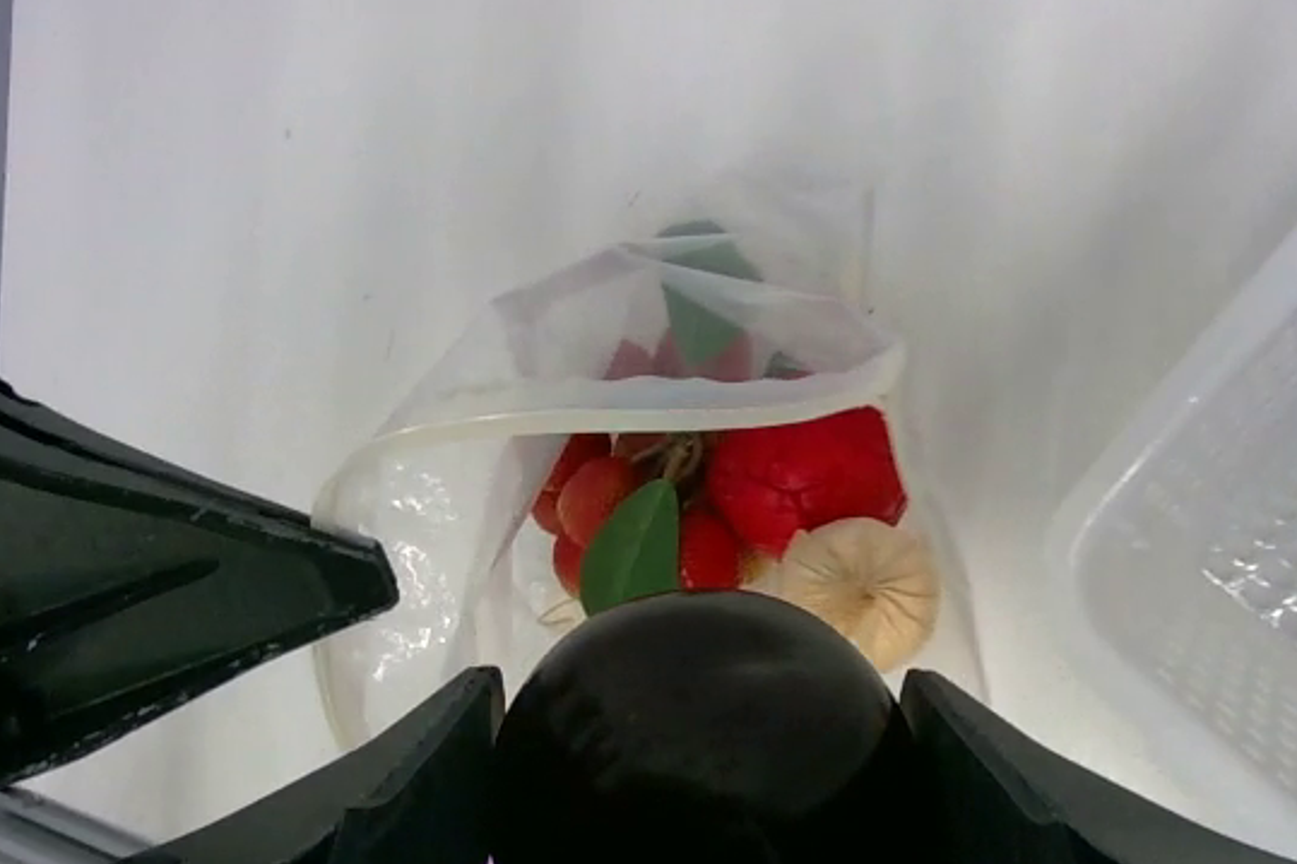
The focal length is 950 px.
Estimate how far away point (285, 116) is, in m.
0.51
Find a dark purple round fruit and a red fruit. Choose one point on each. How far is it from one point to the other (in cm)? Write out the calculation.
Dark purple round fruit: at (706, 824), depth ≈ 10.5 cm
Red fruit: at (807, 480), depth ≈ 29.1 cm
Gap in the image plane ≈ 6.3 cm
Depth gap = 29.1 − 10.5 = 18.6 cm
Distance = √(gap in the image plane² + depth gap²) = √(6.3² + 18.6²) = 19.6 cm
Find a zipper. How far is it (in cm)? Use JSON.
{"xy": [636, 407], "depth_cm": 18.0}
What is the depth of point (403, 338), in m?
0.48
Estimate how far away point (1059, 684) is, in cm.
36.8
